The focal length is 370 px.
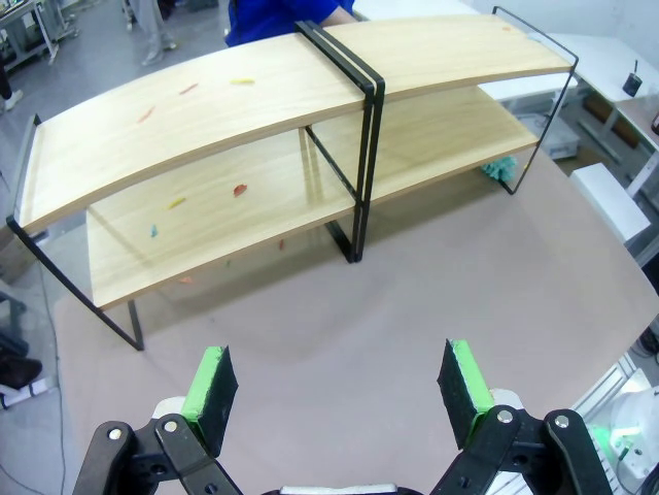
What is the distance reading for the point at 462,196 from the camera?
75.7cm

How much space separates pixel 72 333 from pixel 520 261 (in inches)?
34.62

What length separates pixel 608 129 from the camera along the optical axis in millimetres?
2086

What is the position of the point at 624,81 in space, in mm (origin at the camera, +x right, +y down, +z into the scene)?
(1338, -774, 1179)

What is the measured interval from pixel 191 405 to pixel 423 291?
0.58 m

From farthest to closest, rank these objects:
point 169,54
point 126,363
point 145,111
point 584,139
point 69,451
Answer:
point 169,54 → point 584,139 → point 69,451 → point 126,363 → point 145,111

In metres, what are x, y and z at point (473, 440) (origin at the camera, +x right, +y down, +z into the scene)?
(0.037, 0.048, 0.082)

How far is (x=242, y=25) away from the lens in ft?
2.45

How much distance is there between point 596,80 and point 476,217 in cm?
108.3

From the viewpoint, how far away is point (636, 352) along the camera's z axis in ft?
4.41

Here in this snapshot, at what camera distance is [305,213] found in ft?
1.72

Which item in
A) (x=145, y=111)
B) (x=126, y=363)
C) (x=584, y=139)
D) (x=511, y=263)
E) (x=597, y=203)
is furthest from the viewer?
(x=584, y=139)

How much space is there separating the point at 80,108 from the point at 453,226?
67.5cm

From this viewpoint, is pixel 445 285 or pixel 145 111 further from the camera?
pixel 445 285

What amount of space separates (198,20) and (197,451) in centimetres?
346.6

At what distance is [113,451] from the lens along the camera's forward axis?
0.08 m

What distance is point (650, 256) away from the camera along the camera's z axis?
1118 millimetres

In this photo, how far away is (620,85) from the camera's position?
1151 millimetres

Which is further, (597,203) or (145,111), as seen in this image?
(597,203)

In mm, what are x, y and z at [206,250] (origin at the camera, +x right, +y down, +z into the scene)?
(-167, -4, 490)

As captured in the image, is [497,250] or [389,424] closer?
[389,424]

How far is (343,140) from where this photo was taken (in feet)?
1.99

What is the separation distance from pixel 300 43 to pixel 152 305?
0.50 m
